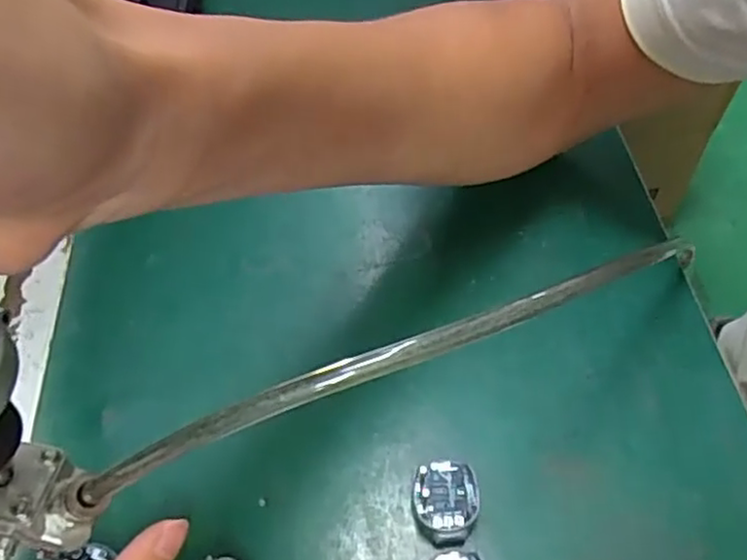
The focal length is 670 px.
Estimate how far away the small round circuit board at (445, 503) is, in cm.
25.3
